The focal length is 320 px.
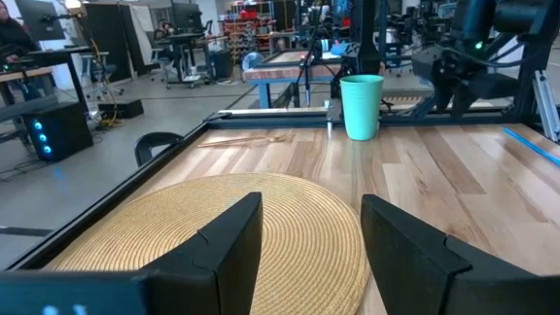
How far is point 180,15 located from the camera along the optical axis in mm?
4640

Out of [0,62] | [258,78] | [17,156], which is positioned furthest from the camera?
[17,156]

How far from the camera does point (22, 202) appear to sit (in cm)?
231.7

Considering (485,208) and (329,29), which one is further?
(329,29)

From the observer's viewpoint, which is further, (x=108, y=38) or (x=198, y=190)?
(x=108, y=38)

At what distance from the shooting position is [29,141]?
11.003 feet

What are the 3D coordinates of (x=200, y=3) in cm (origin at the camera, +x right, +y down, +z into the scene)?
(-120.5, -234.8, 479.0)

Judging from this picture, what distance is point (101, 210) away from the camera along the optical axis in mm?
459

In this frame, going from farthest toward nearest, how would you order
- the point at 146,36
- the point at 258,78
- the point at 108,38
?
the point at 146,36 → the point at 108,38 → the point at 258,78

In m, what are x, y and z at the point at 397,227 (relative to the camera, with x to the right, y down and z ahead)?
(0.030, 0.018, 0.079)

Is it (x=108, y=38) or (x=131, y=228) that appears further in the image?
(x=108, y=38)

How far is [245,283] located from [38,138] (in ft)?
11.921

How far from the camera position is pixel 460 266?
0.060m

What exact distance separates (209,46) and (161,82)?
1.060m

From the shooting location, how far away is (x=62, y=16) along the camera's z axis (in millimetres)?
3556

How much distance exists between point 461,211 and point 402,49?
196.7 cm

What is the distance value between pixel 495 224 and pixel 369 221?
0.358 m

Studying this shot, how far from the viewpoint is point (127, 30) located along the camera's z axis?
4.472m

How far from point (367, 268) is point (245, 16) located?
200.32 inches

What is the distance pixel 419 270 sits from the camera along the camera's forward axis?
70 mm

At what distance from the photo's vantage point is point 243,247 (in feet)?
0.243

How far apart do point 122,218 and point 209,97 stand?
444.9 centimetres

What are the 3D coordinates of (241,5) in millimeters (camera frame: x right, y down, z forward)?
(-583, -2318, 4779)
